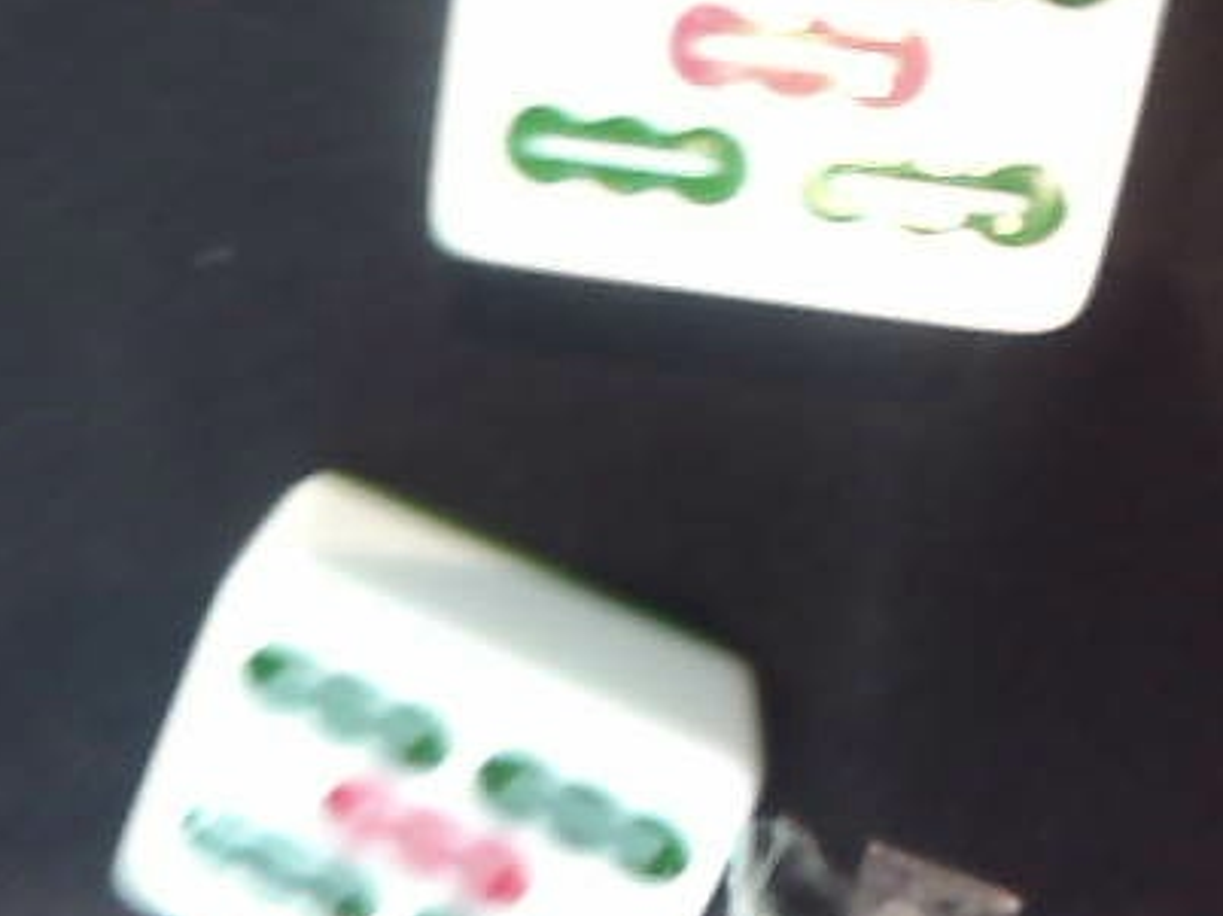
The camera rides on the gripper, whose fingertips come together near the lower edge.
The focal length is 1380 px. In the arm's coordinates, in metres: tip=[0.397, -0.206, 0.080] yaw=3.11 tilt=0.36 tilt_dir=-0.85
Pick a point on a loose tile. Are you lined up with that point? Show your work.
Loose tile: at (439, 795)
Where the gripper would land: (372, 767)
Gap right in the image: about 0.005 m
Gap up in the image: about -0.002 m
Image right, in the arm's axes = (cos(yaw), sin(yaw)) = (cos(3.11), sin(3.11)) = (-1.000, 0.032)
Image up, in the arm's axes = (-sin(yaw), cos(yaw)) = (-0.032, -1.000)
Move = gap right * image right + gap up * image up = 0.005 * (-1.000, 0.032) + (-0.002) * (-0.032, -1.000) = (-0.005, 0.002) m
Target = tip + move = (0.397, -0.206) + (-0.005, 0.002) = (0.392, -0.204) m
Distance to move = sqrt((-0.005)^2 + 0.002^2) = 0.005 m
Lined up (within 0.02 m)? 0.005 < 0.02, so yes
